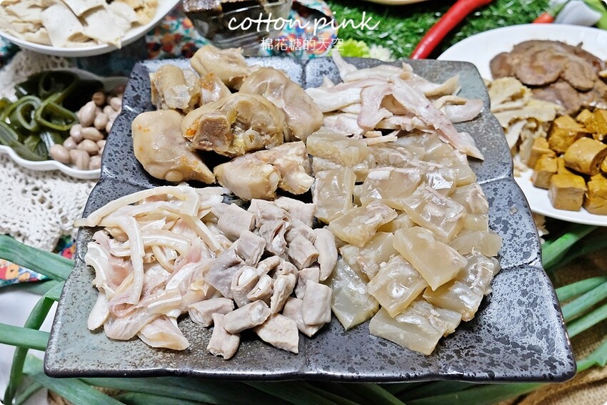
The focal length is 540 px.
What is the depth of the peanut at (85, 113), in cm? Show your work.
Edges: (88, 102), (87, 126)
Physical size ~ 1.8 cm
Size in the image = sqrt((88 - 87)**2 + (126 - 102)**2) = 24 px
Distance from the camera = focal length * physical size / size in the image = 540 * 1.8 / 24 = 40.5 cm
